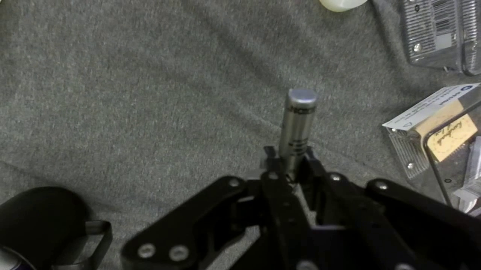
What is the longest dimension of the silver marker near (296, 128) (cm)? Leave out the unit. 4.7
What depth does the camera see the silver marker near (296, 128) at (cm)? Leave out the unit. 14.3
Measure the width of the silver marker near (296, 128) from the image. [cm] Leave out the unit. 1.5
